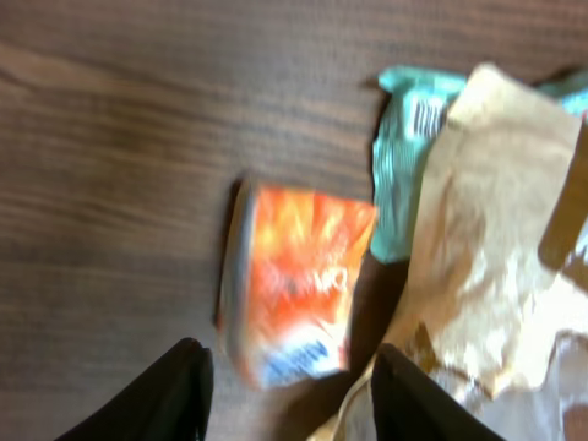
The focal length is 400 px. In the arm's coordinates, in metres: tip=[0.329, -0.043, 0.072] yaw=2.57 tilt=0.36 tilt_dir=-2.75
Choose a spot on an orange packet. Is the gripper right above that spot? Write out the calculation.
Orange packet: pixel (300, 233)
Going straight down, the gripper lands at: (257, 289)
Offset right in the image ≈ 0.017 m
Offset up in the image ≈ 0.020 m
Image right, in the arm's axes = (cos(yaw), sin(yaw)) = (cos(2.57), sin(2.57)) = (-0.841, 0.541)
Image up, in the arm's axes = (-sin(yaw), cos(yaw)) = (-0.541, -0.841)
Move = offset right × image right + offset up × image up = 0.017 × (-0.841, 0.541) + 0.020 × (-0.541, -0.841) = (-0.025, -0.008) m
Goal = tip + move = (0.329, -0.043) + (-0.025, -0.008) = (0.304, -0.051) m
Distance to move = √((-0.025)² + (-0.008)²) = 0.026 m
Lined up (within 0.02 m)? 0.026 ≥ 0.02, so no
